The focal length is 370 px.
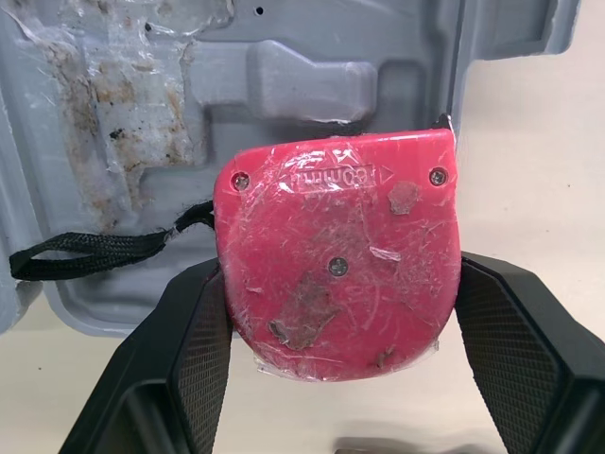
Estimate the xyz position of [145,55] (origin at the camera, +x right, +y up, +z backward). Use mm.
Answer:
(-45, 49, -105)

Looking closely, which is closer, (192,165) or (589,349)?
(589,349)

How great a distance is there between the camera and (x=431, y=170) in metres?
0.087

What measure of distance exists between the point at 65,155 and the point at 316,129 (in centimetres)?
7.4

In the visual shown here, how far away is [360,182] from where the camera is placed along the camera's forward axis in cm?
8.7

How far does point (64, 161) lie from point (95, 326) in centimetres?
5.4

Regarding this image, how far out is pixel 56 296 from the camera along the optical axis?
4.56 inches

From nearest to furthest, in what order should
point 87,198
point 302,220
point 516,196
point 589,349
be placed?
point 589,349
point 302,220
point 87,198
point 516,196

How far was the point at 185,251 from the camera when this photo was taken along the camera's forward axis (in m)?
0.126

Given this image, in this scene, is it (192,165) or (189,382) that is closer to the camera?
(189,382)

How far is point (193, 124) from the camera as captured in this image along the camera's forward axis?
112 mm

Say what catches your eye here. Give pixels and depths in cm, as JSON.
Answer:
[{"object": "pink tape measure", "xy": [339, 256], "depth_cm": 8.8}]

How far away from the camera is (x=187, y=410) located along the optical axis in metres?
0.063

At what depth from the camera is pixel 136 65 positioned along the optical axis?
106 millimetres

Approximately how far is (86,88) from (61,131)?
0.014 m

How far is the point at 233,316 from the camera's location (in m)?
0.090

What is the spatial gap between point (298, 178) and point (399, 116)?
1.79 inches

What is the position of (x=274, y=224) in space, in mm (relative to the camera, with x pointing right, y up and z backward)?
(-7, 1, -87)
